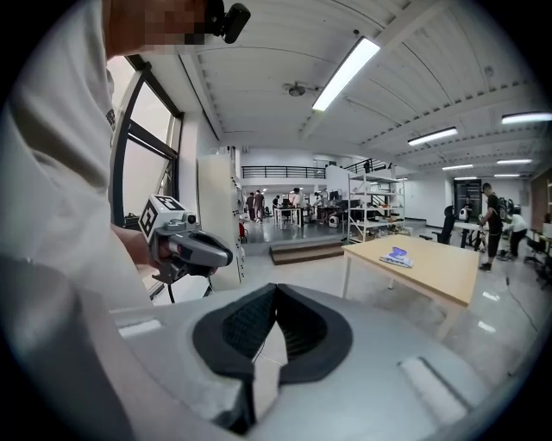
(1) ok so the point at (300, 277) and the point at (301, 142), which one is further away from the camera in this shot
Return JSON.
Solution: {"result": "point at (301, 142)"}
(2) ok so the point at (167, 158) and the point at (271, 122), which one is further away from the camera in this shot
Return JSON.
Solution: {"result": "point at (271, 122)"}
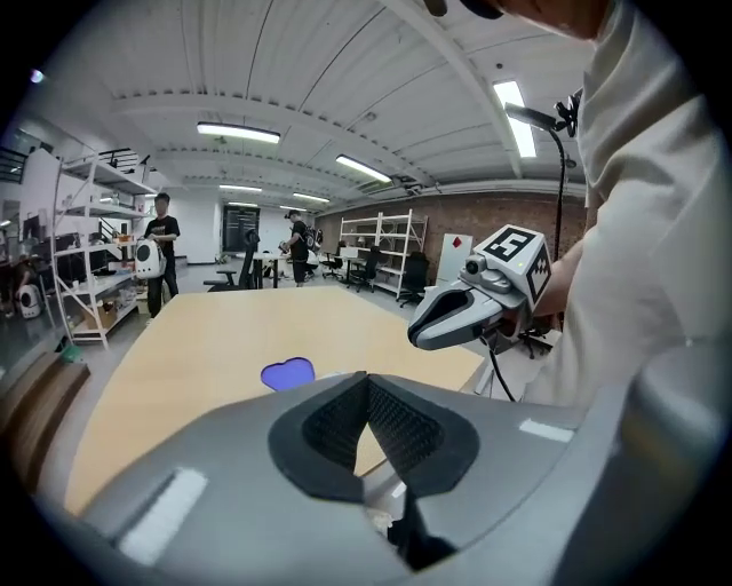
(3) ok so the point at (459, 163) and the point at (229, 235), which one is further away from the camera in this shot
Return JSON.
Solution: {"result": "point at (229, 235)"}
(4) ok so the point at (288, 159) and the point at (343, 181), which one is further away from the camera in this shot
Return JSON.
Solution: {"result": "point at (343, 181)"}
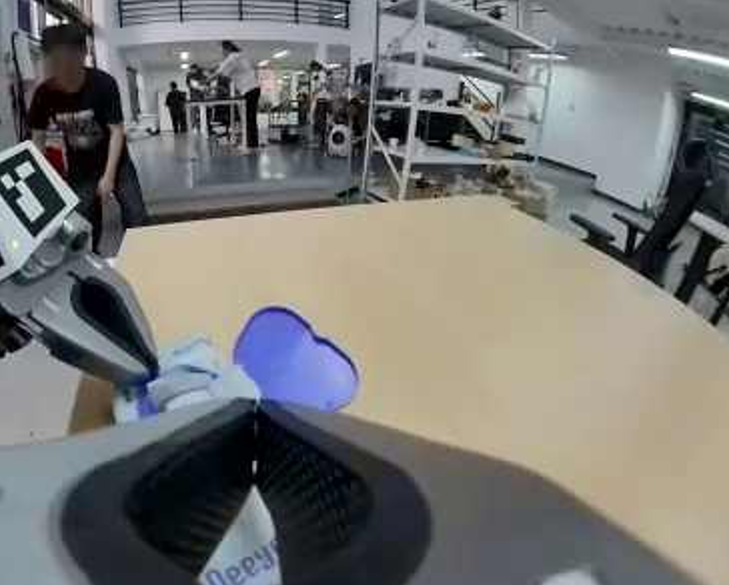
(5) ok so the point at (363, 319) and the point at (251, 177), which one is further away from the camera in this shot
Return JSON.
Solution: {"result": "point at (251, 177)"}
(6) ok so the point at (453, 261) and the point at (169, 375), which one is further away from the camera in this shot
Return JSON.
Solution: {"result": "point at (453, 261)"}
